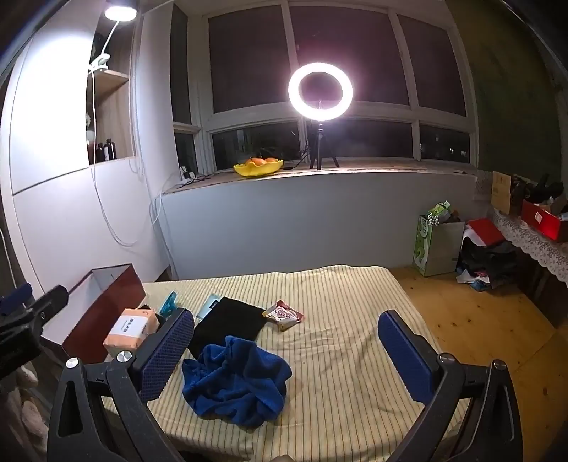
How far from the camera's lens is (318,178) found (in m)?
0.776

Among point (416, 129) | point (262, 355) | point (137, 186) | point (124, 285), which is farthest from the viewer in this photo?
point (416, 129)

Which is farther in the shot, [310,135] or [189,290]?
[310,135]

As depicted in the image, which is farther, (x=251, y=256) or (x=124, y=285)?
(x=251, y=256)

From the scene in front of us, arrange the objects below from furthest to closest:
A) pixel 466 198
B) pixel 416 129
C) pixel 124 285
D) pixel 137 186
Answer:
pixel 416 129 > pixel 466 198 > pixel 137 186 > pixel 124 285

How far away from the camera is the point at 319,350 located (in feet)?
1.044

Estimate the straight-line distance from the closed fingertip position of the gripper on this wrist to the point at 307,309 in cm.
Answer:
30.4

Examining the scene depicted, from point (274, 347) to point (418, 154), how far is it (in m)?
1.723

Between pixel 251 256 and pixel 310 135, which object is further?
pixel 310 135

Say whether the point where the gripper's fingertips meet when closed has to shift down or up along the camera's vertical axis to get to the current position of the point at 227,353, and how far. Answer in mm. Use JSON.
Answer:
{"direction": "down", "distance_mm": 98}

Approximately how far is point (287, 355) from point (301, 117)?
143.7 cm

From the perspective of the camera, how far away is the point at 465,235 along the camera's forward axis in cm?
68.7

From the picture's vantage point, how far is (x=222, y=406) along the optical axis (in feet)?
0.705

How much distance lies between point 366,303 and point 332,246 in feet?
1.622

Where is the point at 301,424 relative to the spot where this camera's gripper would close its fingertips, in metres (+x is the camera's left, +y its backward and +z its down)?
(-0.018, -0.078, 0.187)

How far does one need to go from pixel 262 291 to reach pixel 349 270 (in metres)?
0.215

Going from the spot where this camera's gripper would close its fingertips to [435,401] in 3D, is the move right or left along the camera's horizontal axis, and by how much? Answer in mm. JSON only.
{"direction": "right", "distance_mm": 44}

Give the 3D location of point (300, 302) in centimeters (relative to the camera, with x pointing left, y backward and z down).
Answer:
(-3.0, -43.6, 11.6)

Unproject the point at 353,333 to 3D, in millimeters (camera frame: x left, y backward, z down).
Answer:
(-115, -339, 149)

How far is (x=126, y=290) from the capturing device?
0.425 metres

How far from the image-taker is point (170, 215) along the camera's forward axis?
0.837 metres

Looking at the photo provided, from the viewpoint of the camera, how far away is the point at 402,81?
1152 millimetres

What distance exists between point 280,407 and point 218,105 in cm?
164.4

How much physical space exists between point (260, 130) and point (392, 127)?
96.9 cm

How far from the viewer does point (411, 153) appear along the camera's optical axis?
4.575ft

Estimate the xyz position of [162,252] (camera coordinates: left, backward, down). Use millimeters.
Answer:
(551, -866, 29)

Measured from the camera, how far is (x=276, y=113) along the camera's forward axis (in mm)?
1286
